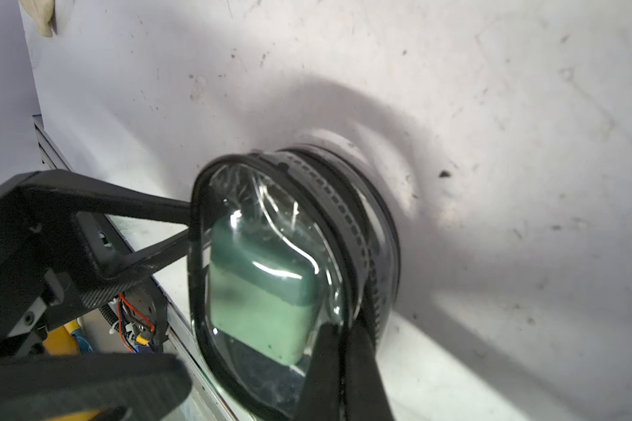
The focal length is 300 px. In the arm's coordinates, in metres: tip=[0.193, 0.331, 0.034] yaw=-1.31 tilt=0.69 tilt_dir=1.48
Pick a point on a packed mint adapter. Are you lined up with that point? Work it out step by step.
Packed mint adapter: at (263, 291)
Where the gripper would land if lowered vertically: (376, 301)
Offset right in the image ≈ -0.025 m
Offset up in the image ≈ 0.012 m
Image right, in the arm's axes = (cos(yaw), sin(yaw)) = (cos(-1.31), sin(-1.31)) = (0.258, -0.966)
Image up, in the arm's axes = (-sin(yaw), cos(yaw)) = (0.966, 0.258)
Move = offset right × image right + offset up × image up = -0.025 × (0.258, -0.966) + 0.012 × (0.966, 0.258) = (0.005, 0.027) m
Target = tip + move = (0.193, 0.331) + (0.005, 0.027) = (0.198, 0.358) m
Length of the move = √(0.005² + 0.027²) = 0.027 m
Lined up (within 0.02 m)? 0.027 ≥ 0.02, so no
